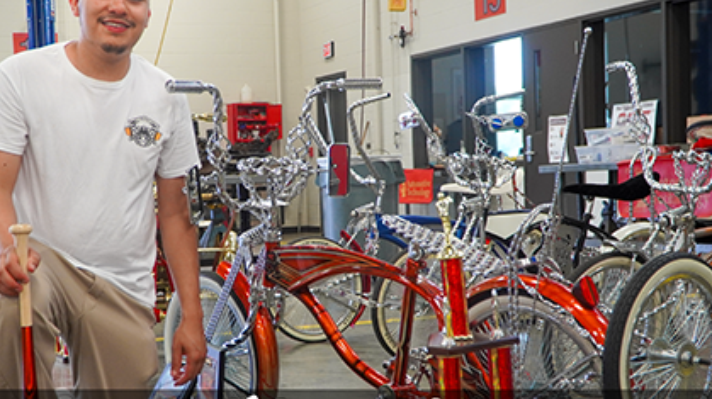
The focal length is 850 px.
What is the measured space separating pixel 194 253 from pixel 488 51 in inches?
297

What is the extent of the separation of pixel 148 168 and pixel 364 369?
2.44 ft

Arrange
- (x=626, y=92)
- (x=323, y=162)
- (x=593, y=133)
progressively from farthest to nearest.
1. (x=626, y=92)
2. (x=593, y=133)
3. (x=323, y=162)

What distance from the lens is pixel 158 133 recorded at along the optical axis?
76.6 inches

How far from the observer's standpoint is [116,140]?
1873 millimetres

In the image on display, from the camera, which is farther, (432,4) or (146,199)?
(432,4)

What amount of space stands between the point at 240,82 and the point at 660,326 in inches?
401

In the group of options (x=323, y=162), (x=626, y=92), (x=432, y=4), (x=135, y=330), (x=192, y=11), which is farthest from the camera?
(x=192, y=11)

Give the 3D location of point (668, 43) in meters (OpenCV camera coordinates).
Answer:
(2.53, -1.27, 7.05)

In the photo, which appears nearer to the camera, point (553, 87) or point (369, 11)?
point (553, 87)

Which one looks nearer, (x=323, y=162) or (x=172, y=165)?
(x=172, y=165)

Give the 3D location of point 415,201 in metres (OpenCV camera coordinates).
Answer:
(0.26, 0.01, 3.78)

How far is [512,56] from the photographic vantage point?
877 centimetres

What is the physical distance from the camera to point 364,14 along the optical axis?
1031cm

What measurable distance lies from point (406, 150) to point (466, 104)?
1013 mm

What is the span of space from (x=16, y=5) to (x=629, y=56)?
7240 millimetres

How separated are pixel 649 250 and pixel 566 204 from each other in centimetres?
469

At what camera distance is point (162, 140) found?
76.9 inches

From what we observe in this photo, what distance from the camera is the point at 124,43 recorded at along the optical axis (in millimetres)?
1841

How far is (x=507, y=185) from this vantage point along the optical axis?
636 cm

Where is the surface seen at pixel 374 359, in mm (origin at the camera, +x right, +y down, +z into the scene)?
(81, 701, 3733)

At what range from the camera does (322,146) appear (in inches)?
111

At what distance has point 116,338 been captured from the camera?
1.86 metres
